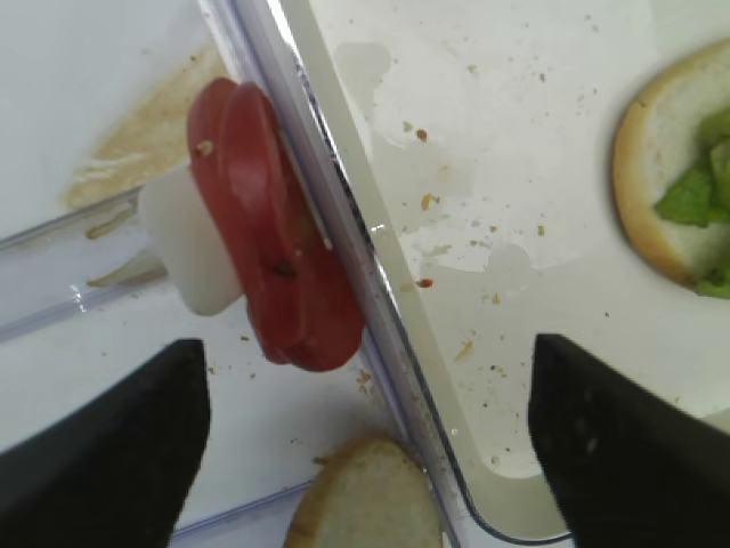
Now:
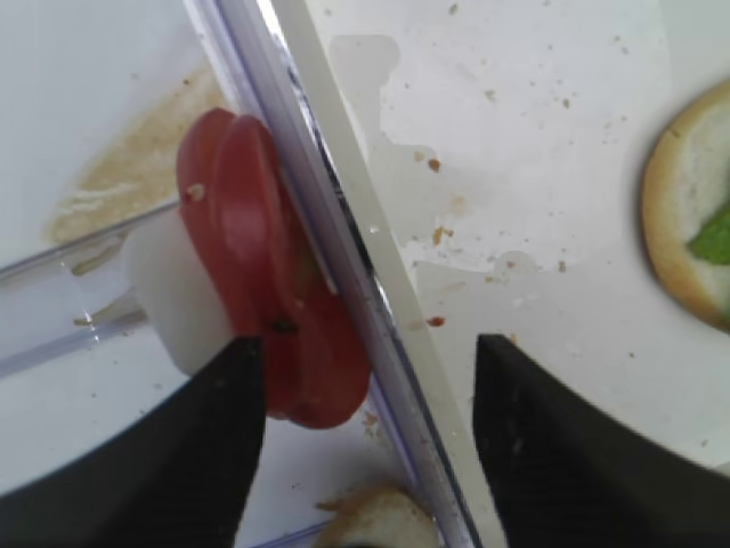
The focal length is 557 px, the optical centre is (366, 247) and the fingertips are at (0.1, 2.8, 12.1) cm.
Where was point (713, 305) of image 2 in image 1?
[680, 263]
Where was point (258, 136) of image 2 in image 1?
[260, 100]
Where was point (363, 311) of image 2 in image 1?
[357, 273]
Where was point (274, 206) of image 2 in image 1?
[275, 160]
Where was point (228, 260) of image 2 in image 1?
[233, 207]
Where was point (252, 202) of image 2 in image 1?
[255, 156]
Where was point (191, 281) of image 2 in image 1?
[199, 229]
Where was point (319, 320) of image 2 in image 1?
[315, 271]
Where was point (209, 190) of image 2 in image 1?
[217, 146]
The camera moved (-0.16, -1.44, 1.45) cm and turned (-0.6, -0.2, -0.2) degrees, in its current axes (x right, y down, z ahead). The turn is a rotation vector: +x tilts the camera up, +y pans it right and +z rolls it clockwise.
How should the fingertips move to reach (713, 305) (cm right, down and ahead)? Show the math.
In image 1: (680, 263)
Lens distortion: small
Without the rotation = (680, 263) rotated by (0.6, 0.2, 0.2) degrees = (682, 258)
Disparity in y = 258 - 305 = -47 px
Pixels from centre = 258 - 247 = 11 px
Depth = (focal length * move down - pixels from centre * move ahead) / disparity = (557 * (-1.44) - 11 * 1.45) / (-47) = (-802.08 - 15.95) / (-47) = -818.03 / (-47) = 17.4 cm
Right of the camera = (x - centre x) * depth / focal length = (713 - 366) * 17.4 / 557 = 10.8 cm
Down from the camera = (y - centre y) * depth / focal length = (305 - 247) * 17.4 / 557 = 1.8 cm
From the fingertips = (right, down, depth) - fingertips = (10.8, 1.8, 17.4) - (0.1, 2.8, 12.1) = (10.7, -1.0, 5.3) cm
Between the fingers? no
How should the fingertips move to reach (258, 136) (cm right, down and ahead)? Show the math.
In image 1: (260, 100)
Lens distortion: small
Without the rotation = (260, 100) rotated by (0.6, 0.2, 0.2) degrees = (262, 93)
Disparity in y = 93 - 136 = -43 px
Pixels from centre = 93 - 247 = -154 px
Depth = (focal length * move down - pixels from centre * move ahead) / disparity = (557 * (-1.44) - (-154) * 1.45) / (-43) = (-802.08 - (-223.3)) / (-43) = -578.78 / (-43) = 13.5 cm
Right of the camera = (x - centre x) * depth / focal length = (258 - 366) * 13.5 / 557 = -2.6 cm
Down from the camera = (y - centre y) * depth / focal length = (136 - 247) * 13.5 / 557 = -2.7 cm
From the fingertips = (right, down, depth) - fingertips = (-2.6, -2.7, 13.5) - (0.1, 2.8, 12.1) = (-2.7, -5.5, 1.4) cm
Between the fingers? no
